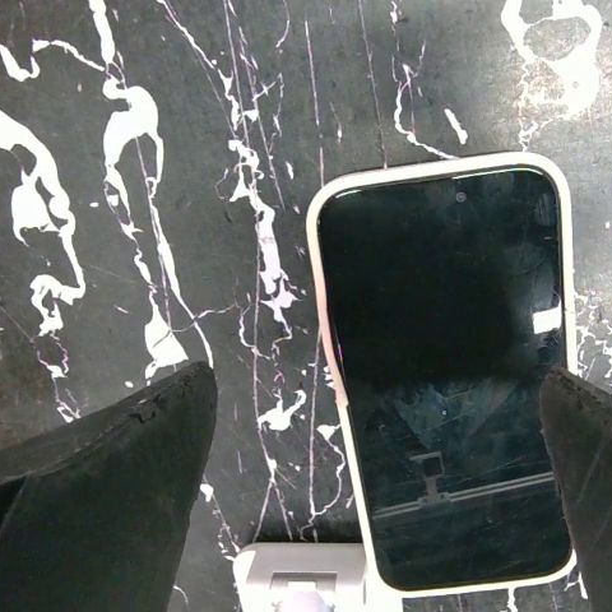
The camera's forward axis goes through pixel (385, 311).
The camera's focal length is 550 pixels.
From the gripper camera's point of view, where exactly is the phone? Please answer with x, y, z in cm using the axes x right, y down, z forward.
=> (1.5, -2.2, 15.8)
